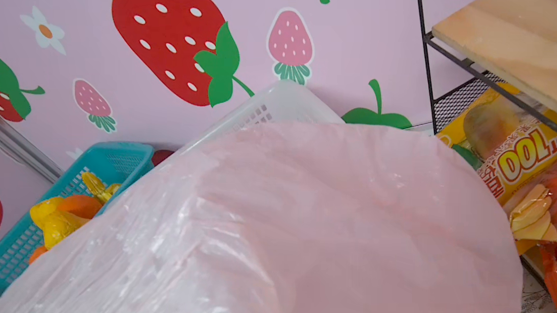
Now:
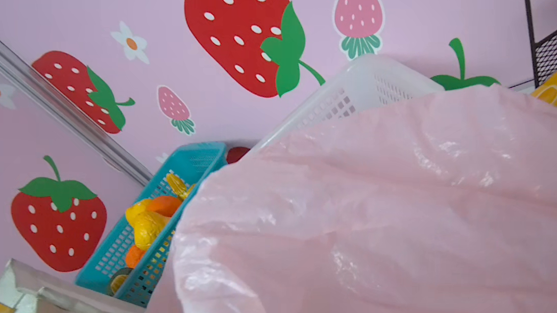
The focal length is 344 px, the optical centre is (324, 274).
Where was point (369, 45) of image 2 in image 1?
[300, 73]
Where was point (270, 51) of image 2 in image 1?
[203, 63]
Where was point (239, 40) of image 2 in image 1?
[171, 47]
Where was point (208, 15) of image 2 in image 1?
[138, 18]
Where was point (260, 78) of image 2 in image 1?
[192, 86]
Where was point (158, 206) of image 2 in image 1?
[71, 206]
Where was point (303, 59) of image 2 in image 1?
[237, 76]
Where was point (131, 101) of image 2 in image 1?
[40, 90]
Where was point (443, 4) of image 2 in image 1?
[364, 49]
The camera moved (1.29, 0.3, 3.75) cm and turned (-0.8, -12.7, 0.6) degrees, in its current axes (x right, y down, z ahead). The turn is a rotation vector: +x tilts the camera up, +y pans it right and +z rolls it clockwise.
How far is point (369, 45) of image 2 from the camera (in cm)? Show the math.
Same point in image 1: (300, 73)
Lens distortion: small, but non-square pixels can throw off triangulation
Estimated depth ≈ 46.7 cm
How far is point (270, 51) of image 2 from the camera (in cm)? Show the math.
Same point in image 1: (203, 63)
Lens distortion: small, but non-square pixels can throw off triangulation
Estimated depth ≈ 52.0 cm
